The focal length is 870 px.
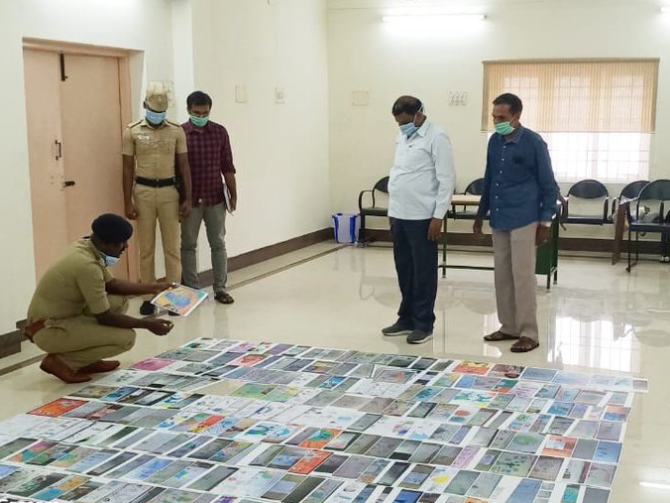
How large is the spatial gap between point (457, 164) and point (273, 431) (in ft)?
22.4

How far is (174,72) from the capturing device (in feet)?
25.4

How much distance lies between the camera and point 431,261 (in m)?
5.87

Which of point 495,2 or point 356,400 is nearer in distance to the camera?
point 356,400

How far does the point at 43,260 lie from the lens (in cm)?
663

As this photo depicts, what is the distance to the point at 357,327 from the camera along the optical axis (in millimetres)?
6375

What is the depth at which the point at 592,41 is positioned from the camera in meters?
9.61

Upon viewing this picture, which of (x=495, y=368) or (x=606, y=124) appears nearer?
(x=495, y=368)

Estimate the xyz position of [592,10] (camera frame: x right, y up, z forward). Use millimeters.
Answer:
(2869, 2687, 9568)

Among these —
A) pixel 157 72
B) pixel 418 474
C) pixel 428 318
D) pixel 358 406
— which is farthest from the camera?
pixel 157 72

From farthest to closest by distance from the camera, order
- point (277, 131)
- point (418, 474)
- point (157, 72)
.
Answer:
point (277, 131) → point (157, 72) → point (418, 474)

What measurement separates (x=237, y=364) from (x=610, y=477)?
8.28 feet

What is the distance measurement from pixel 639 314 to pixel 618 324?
473 millimetres

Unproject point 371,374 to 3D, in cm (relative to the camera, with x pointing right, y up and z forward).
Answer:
(22, -73, 516)

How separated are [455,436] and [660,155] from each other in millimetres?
6542

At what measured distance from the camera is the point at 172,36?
7.72 metres

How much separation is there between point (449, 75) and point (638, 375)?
19.5 ft

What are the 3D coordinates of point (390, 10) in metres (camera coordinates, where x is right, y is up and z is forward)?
(0.68, 2.89, 10.46)

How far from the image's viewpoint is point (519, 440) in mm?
4041

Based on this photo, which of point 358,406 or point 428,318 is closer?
point 358,406

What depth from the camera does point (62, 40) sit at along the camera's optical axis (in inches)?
254

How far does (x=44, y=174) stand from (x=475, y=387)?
3.61m

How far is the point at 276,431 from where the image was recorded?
421cm
